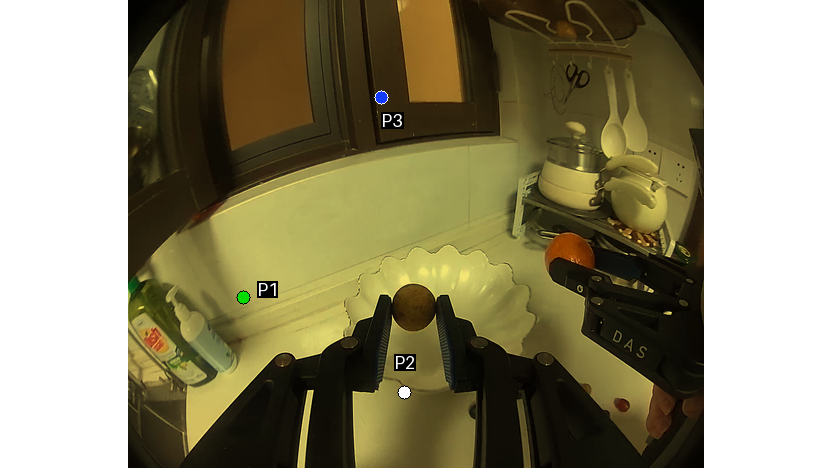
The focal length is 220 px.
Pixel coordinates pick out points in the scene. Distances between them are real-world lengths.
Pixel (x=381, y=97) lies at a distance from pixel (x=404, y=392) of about 49.8 centimetres.
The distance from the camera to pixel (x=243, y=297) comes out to 31.8 centimetres.
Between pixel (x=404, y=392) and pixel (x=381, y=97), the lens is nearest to pixel (x=404, y=392).
